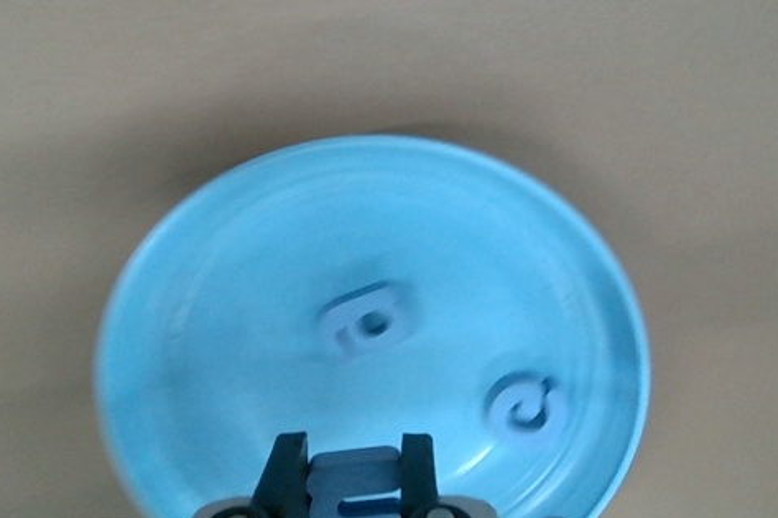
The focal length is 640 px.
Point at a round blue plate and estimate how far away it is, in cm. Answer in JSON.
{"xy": [361, 290], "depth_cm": 23.7}
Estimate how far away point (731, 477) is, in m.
0.27
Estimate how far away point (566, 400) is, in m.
0.24
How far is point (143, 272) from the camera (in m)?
0.22
